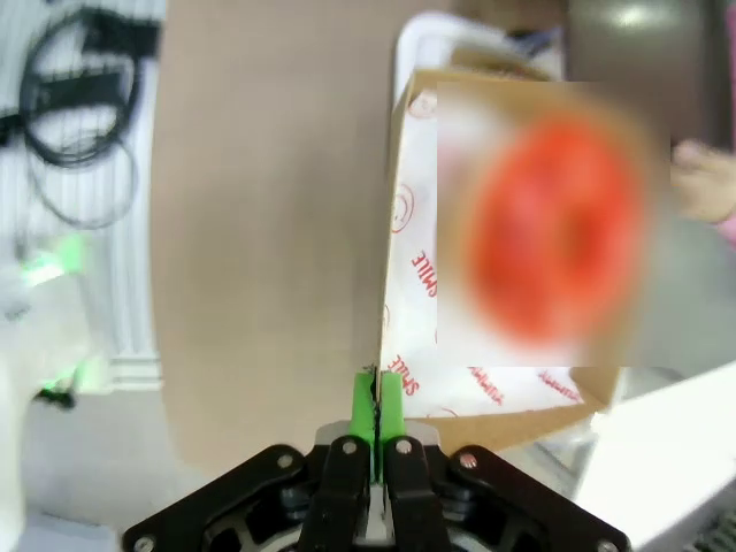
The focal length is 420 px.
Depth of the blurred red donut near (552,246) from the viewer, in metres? 0.171 metres.
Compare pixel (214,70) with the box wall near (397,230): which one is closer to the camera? The box wall near (397,230).
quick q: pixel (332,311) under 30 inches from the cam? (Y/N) Y.
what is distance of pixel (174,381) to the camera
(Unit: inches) 17.0 inches.
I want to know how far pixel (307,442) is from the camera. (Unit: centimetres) 49.1 centimetres.
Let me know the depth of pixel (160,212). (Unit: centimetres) 39.0 centimetres.
